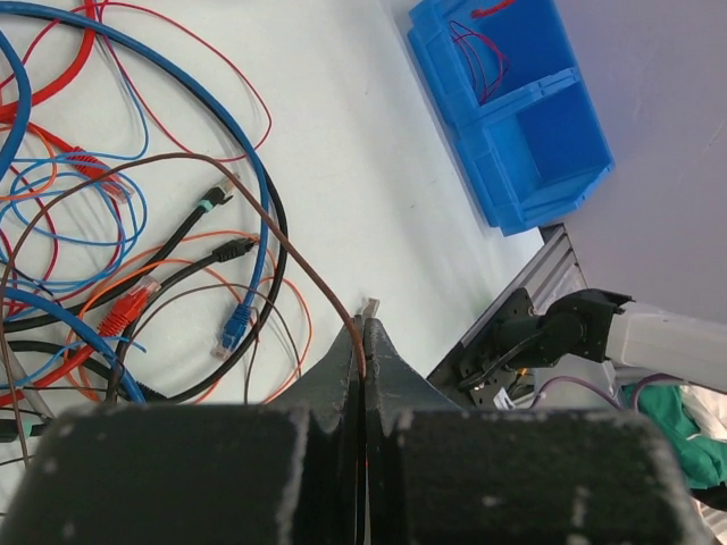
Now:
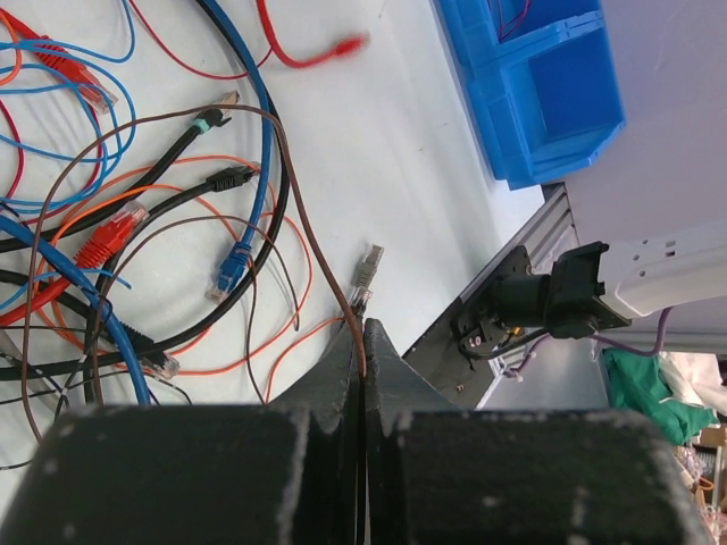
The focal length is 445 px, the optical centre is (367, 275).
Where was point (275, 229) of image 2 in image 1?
[275, 291]
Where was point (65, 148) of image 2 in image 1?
[91, 235]
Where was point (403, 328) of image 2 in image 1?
hidden
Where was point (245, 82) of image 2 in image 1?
[245, 163]
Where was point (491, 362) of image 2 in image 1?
[495, 400]
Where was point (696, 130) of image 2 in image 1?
[682, 167]
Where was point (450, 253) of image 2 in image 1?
[448, 300]
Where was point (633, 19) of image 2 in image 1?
[607, 72]
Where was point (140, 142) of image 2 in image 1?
[153, 224]
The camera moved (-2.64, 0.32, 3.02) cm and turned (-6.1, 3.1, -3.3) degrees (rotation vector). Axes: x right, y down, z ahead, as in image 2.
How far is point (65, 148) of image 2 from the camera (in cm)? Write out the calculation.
In image 1: (91, 235)
Lens distortion: small
With the camera's turn undone = (91, 235) rotated by (6.1, -3.1, 3.3) degrees = (55, 167)
Shift in y = 167 − 148 = 19 px
Pixels from centre = 167 − 275 = -108 px
Depth = (focal length × move down − pixels from centre × move ahead) ÷ shift = (445 × 0.32 − (-108) × 3.02) ÷ 19 = (142.4 − (-326.16)) ÷ 19 = 468.56 ÷ 19 = 24.7 cm
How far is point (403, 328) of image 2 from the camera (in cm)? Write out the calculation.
In image 1: hidden, so can't triangulate
Depth ≈ 43.0 cm
